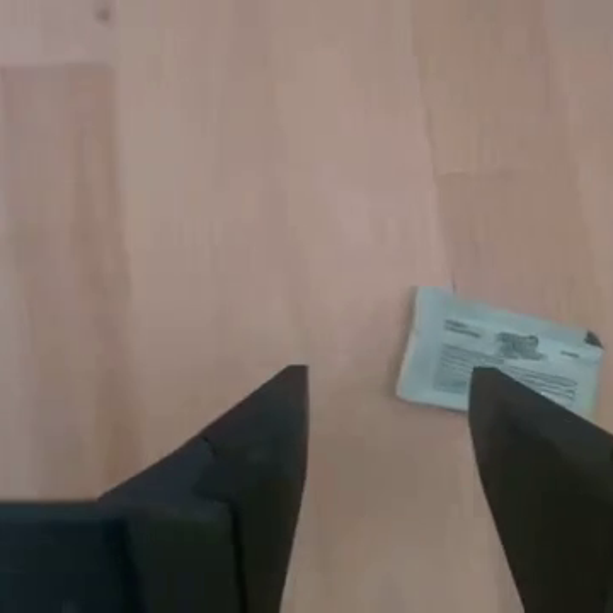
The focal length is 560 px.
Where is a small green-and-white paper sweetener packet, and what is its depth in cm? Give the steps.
Position in the image: (467, 334)
Edge pixels: (410, 341), (597, 379)
Apparent size = √((597 − 410)² + (379 − 341)²) = 191 px
True size ≈ 6.0 cm
Depth = focal length × true size / apparent size = 560 × 6.0 / 191 = 17.6 cm
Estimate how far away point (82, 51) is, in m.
0.171
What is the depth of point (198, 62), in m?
0.175
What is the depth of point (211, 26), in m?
0.177
